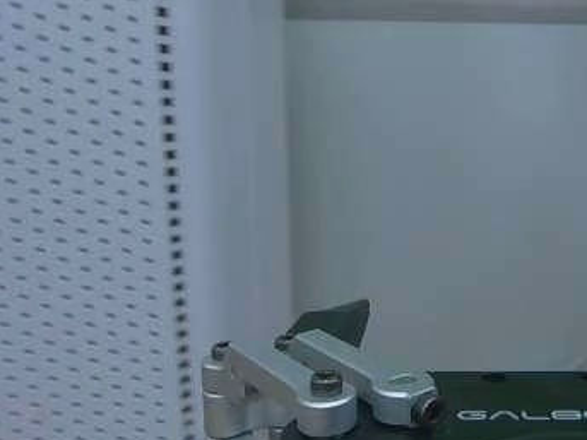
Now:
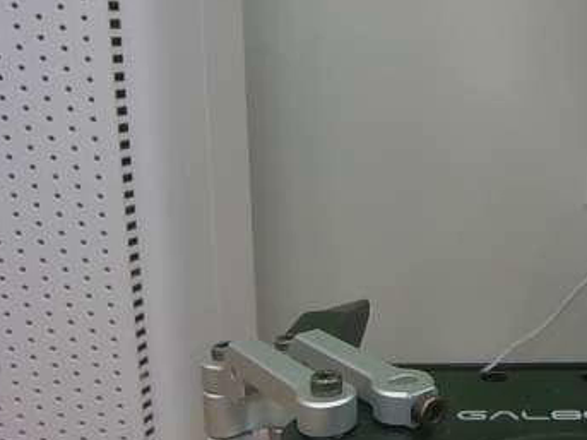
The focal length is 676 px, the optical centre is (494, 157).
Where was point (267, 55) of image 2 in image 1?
[304, 85]
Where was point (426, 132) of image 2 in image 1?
[463, 162]
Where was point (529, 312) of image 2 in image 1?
[566, 345]
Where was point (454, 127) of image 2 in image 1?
[491, 157]
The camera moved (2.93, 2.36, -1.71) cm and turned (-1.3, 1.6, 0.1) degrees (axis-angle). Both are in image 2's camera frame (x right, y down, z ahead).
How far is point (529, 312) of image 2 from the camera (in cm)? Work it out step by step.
In image 1: (566, 345)
Lens distortion: small
Without the rotation = (566, 345) rotated by (1.3, -1.6, -0.1) degrees = (547, 328)
Disparity in x = 547 - 529 = 18 px
Pixels from centre = 547 - 494 = 53 px
Depth = (focal length * move right - pixels from centre * move ahead) / disparity = (676 * 2.93 - 53 * (-1.71)) / 18 = (1980.68 - (-90.63)) / 18 = 2071.31 / 18 = 115.1 cm
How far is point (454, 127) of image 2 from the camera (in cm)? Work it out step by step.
In image 1: (491, 157)
Lens distortion: small
Without the rotation = (491, 157) rotated by (1.3, -1.6, -0.1) degrees = (472, 142)
Disparity in x = 472 - 454 = 18 px
Pixels from centre = 472 - 494 = -22 px
Depth = (focal length * move right - pixels from centre * move ahead) / disparity = (676 * 2.93 - (-22) * (-1.71)) / 18 = (1980.68 - 37.62) / 18 = 1943.06 / 18 = 107.9 cm
